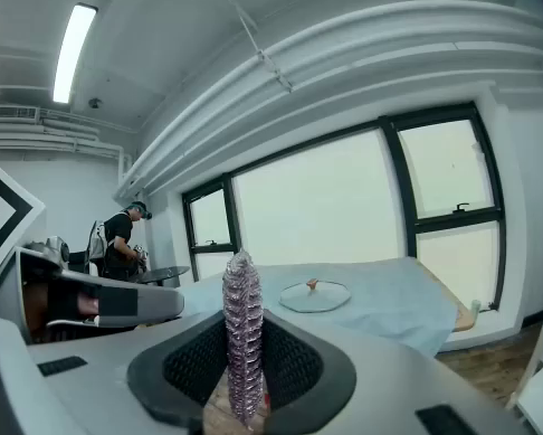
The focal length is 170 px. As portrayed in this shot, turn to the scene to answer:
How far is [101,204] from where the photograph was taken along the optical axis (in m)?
1.94

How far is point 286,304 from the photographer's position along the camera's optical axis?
62.9 cm

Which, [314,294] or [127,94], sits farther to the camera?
[127,94]

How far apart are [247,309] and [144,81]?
9.602 feet

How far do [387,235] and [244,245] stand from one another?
1.48 metres

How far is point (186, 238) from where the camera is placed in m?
2.32

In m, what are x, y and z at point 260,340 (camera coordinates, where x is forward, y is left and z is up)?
(0.086, 0.004, -0.073)

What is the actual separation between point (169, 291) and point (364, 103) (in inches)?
58.39

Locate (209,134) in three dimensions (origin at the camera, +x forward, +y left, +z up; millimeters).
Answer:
(1454, 570, 803)

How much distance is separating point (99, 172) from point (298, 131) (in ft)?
10.34

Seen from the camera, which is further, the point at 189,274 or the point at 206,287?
the point at 189,274

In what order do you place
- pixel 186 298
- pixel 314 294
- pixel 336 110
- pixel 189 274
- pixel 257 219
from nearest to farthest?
pixel 314 294 < pixel 186 298 < pixel 336 110 < pixel 257 219 < pixel 189 274

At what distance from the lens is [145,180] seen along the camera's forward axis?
78.77 inches

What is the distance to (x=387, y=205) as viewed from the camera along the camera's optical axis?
130.4cm

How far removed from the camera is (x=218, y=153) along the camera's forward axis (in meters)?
1.68

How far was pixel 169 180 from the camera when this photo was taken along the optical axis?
7.007 ft

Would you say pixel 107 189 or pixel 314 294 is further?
pixel 107 189

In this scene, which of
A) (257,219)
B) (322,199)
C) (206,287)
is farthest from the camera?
(257,219)

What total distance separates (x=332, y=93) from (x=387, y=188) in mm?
862

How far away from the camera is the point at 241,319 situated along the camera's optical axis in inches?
3.25

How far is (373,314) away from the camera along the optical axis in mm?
458

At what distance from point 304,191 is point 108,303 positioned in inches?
65.17

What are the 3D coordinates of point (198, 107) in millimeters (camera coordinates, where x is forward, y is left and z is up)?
(1069, 520, 838)
